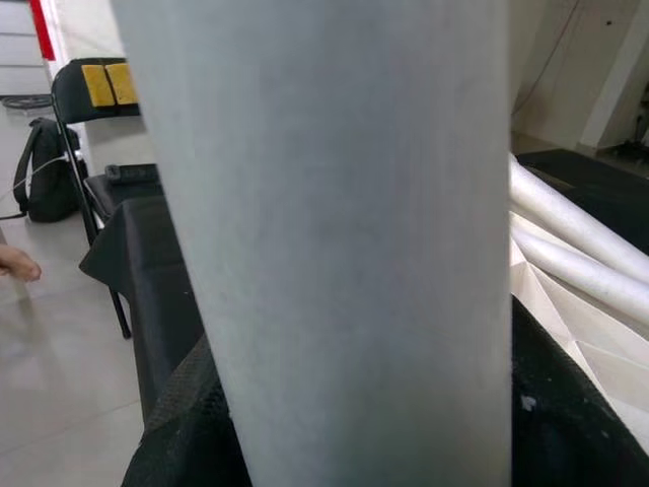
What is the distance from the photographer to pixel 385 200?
48 mm

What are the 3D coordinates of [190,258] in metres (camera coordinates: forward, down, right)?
(0.059, 0.003, -0.019)

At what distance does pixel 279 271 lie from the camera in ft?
0.168

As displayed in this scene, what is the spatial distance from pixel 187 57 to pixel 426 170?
0.030 meters

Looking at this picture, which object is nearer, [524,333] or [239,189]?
[239,189]

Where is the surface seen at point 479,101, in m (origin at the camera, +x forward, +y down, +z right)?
(0.049, -0.016, 0.019)

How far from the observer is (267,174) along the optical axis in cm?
4.7

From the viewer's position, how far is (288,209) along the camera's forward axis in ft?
0.159

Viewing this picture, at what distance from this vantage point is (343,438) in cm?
5.5

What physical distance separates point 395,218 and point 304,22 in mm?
23

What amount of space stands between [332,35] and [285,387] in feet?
0.139

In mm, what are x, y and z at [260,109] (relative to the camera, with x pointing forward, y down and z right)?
(45, -14, -7)

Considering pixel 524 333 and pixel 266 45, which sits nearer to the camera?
pixel 266 45

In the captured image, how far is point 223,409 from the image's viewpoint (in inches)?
2.38

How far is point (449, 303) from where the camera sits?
0.054 metres

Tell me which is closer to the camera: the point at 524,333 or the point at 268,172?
the point at 268,172

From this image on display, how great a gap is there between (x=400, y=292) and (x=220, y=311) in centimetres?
2.5

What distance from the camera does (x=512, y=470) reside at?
6.3cm

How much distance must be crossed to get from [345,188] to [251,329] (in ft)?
0.074

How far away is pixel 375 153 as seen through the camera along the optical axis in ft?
0.151
